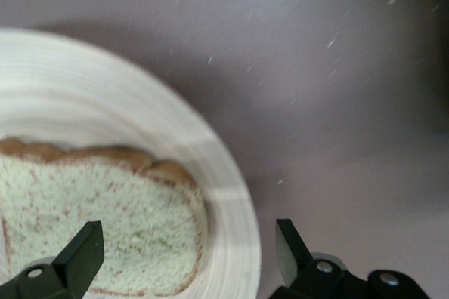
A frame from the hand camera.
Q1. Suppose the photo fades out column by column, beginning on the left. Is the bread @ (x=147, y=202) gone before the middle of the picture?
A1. Yes

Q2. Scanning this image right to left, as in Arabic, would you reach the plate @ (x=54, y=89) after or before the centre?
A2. After

